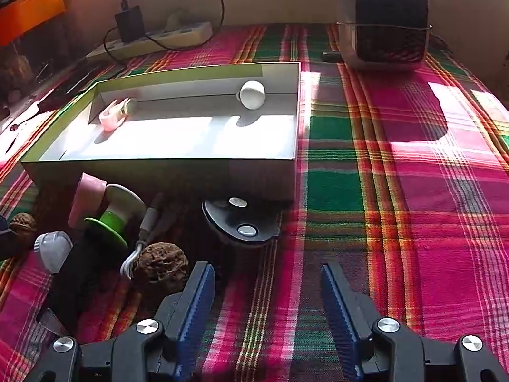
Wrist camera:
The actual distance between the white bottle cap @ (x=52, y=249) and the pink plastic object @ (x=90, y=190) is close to 47mm.
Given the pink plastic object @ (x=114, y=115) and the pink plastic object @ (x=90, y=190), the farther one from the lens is the pink plastic object @ (x=114, y=115).
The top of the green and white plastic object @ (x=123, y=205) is 31mm above the table.
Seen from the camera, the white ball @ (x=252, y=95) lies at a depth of 257mm.
